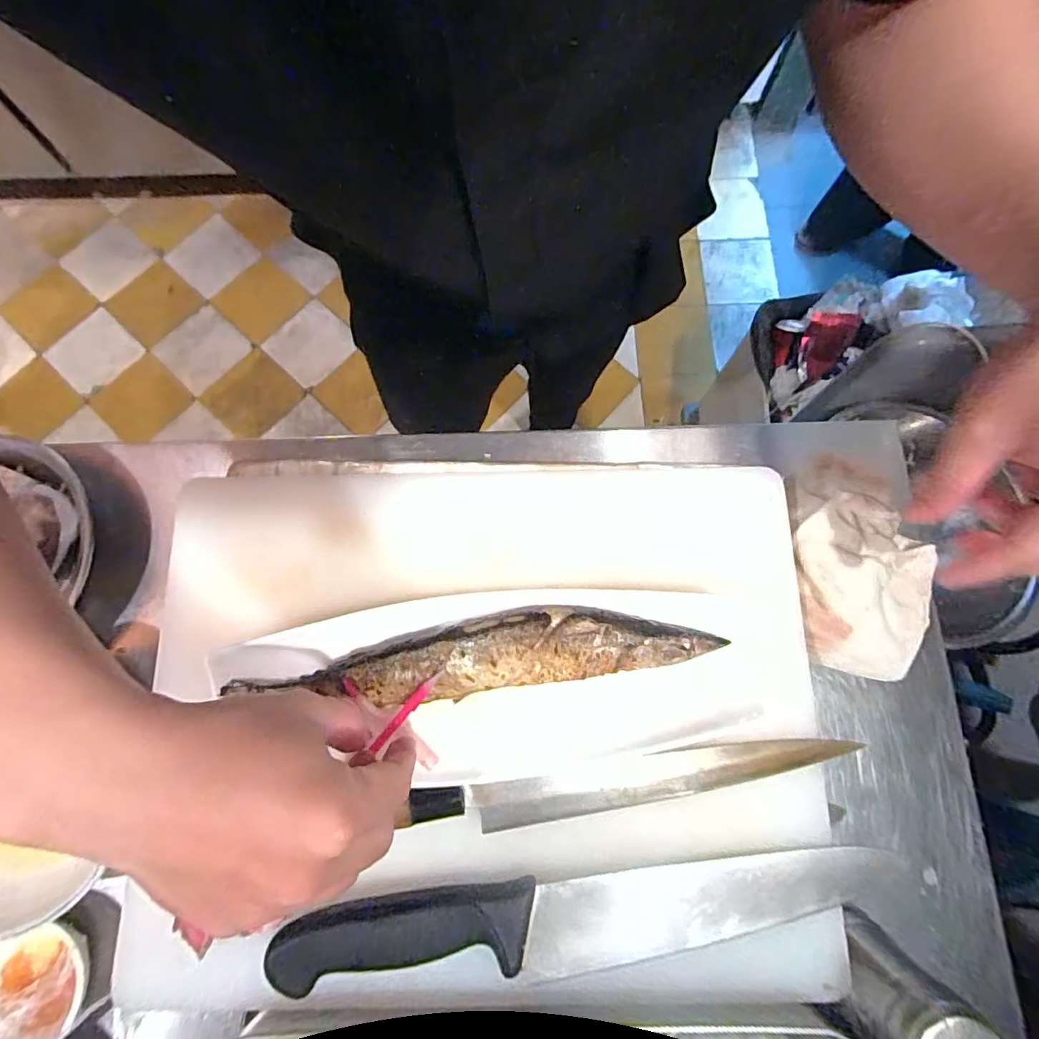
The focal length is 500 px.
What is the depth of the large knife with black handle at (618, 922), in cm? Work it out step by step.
Endpoints: (262, 958), (851, 898)
True size ≈ 31.3 cm
Apparent size = √((851 - 262)² + (958 - 898)²) = 592 px
Depth = focal length · true size / apparent size = 500 · 31.3 / 592 = 26.4 cm
